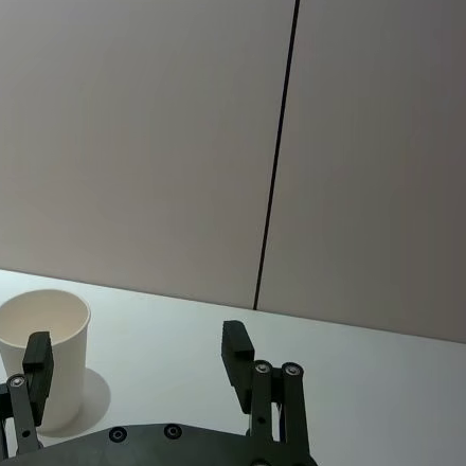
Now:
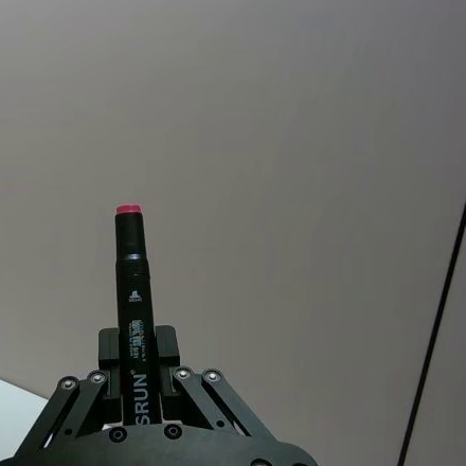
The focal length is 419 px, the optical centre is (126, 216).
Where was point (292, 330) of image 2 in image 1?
[190, 188]
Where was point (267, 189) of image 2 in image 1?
[157, 81]
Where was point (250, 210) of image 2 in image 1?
[147, 100]
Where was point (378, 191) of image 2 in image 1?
[237, 72]
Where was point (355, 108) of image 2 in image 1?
[213, 6]
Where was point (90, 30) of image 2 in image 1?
out of view
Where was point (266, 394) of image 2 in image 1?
[178, 237]
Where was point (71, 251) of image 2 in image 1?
[13, 155]
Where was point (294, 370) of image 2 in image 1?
[195, 216]
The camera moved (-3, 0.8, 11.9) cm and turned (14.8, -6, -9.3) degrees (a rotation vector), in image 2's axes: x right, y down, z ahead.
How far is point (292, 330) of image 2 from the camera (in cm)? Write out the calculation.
Match in image 1: (190, 188)
Lens distortion: small
Corrected for the turn = (190, 188) rotated by (-14.8, 6, 9.3) degrees = (232, 312)
Disparity in x = 232 - 292 = -60 px
Pixels from centre = 232 - 126 = 106 px
Depth = (focal length × move right - pixels from centre × move ahead) / disparity = (419 × (-3) - 106 × 11.9) / (-60) = (-1257 - 1261.4) / (-60) = -2518.4 / (-60) = 42.0 cm
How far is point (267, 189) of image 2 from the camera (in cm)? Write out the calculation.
Match in image 1: (157, 81)
Lens distortion: small
Corrected for the turn = (157, 81) rotated by (-14.8, 6, 9.3) degrees = (211, 202)
Disparity in x = 211 - 267 = -56 px
Pixels from centre = 211 - 126 = 85 px
Depth = (focal length × move right - pixels from centre × move ahead) / disparity = (419 × (-3) - 85 × 11.9) / (-56) = (-1257 - 1011.5) / (-56) = -2268.5 / (-56) = 40.5 cm
